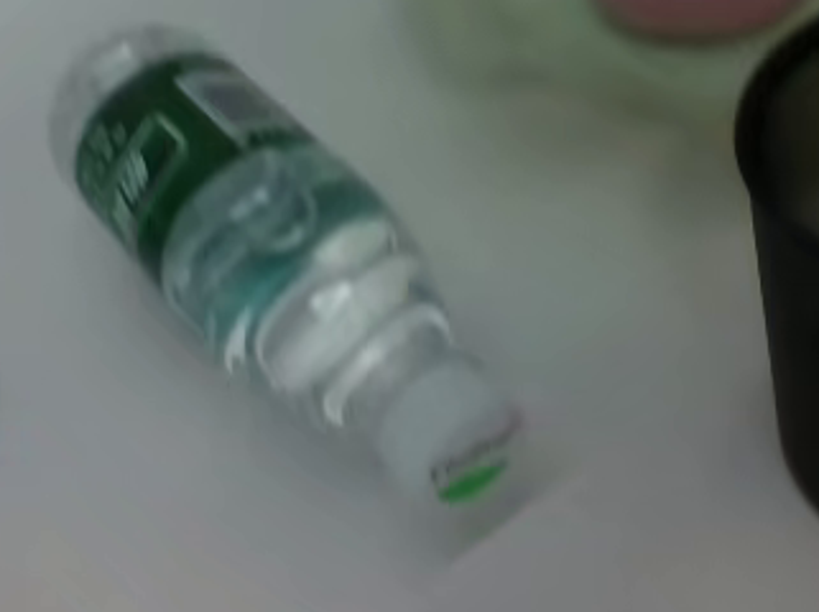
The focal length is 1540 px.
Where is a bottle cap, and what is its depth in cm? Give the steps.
Position in the image: (450, 429)
Endpoints: (401, 483), (494, 390)
Apparent size = sqrt((494 - 401)^2 + (483 - 390)^2) = 132 px
Actual size ≈ 3.0 cm
Distance = focal length * actual size / apparent size = 1540 * 3.0 / 132 = 35.0 cm
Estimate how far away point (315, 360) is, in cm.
36.5
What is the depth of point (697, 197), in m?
0.43
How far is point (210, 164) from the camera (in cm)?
39.9
